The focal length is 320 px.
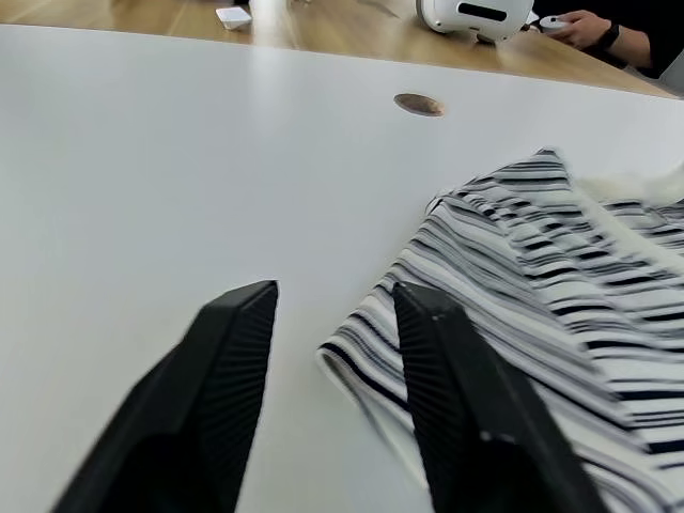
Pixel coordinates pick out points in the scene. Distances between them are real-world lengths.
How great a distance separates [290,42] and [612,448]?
428 mm

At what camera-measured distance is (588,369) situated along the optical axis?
0.13 m

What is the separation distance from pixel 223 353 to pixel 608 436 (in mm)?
133

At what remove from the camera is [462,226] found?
17.8 cm

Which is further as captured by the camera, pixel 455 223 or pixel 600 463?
pixel 455 223

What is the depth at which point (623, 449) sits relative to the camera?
110 mm

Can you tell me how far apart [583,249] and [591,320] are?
2.03 inches

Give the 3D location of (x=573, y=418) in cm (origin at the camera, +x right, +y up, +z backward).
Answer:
(8.2, -5.2, -11.7)

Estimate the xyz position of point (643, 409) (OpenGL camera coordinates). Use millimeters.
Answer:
(114, -51, -122)

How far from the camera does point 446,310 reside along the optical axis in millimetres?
70

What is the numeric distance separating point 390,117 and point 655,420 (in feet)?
0.84

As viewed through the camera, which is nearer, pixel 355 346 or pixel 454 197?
pixel 355 346

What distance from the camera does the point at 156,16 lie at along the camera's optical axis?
342 millimetres

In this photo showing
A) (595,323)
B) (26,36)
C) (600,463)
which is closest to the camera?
(600,463)

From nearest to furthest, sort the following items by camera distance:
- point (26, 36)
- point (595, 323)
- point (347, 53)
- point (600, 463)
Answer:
point (600, 463) < point (595, 323) < point (26, 36) < point (347, 53)

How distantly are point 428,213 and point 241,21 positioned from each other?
0.35m

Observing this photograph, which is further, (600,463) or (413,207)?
(413,207)

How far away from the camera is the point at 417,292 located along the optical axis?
0.08 meters

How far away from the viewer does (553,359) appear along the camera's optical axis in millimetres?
133

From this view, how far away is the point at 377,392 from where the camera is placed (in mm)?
113

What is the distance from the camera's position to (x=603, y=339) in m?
0.14

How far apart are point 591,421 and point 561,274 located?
0.248ft

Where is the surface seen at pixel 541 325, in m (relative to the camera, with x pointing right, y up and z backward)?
(0.088, -0.023, -0.146)
